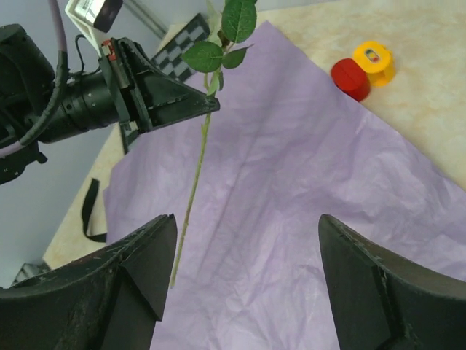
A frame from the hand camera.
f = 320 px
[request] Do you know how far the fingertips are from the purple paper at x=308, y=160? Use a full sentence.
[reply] The gap between the jaw tips and the purple paper is about 315 mm.
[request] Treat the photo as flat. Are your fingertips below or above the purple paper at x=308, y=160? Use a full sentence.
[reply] In the photo, the fingertips are below the purple paper at x=308, y=160.
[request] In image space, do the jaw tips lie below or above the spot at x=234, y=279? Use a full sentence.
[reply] The jaw tips appear above the spot at x=234, y=279 in the photo.
